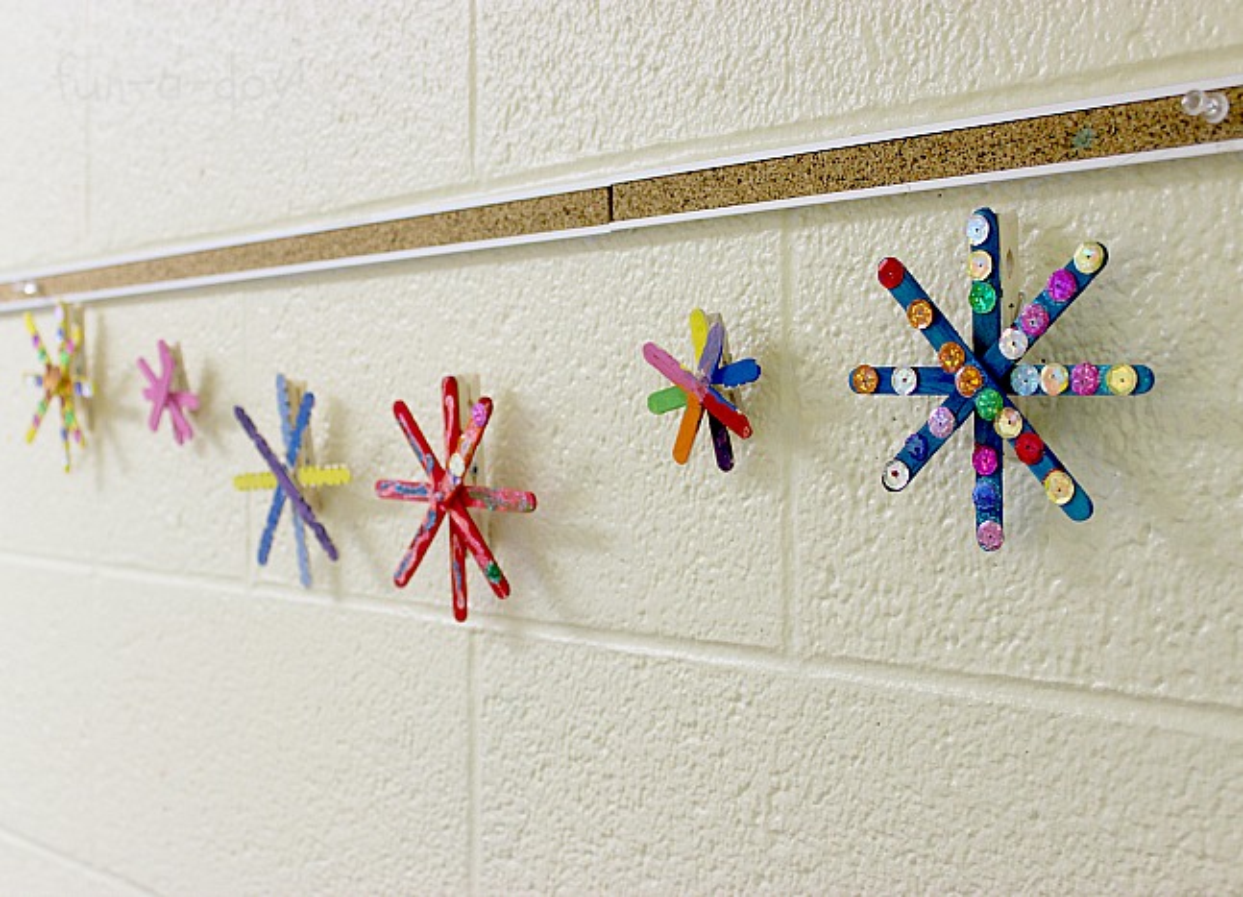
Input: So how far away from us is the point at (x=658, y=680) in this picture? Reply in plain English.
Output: The estimated depth of the point at (x=658, y=680) from the camera is 29.5 in.
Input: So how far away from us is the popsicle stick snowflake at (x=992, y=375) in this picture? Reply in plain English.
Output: The estimated depth of the popsicle stick snowflake at (x=992, y=375) from the camera is 24.8 in.
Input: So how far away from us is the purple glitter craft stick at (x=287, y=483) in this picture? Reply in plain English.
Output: The estimated depth of the purple glitter craft stick at (x=287, y=483) from the camera is 34.3 in.
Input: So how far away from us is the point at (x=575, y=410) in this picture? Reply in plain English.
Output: The estimated depth of the point at (x=575, y=410) from the camera is 30.4 in.
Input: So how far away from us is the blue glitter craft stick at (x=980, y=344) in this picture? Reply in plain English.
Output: The estimated depth of the blue glitter craft stick at (x=980, y=344) from the camera is 24.9 in.
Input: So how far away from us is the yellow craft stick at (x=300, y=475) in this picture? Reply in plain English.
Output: The estimated depth of the yellow craft stick at (x=300, y=475) from the camera is 34.2 in.
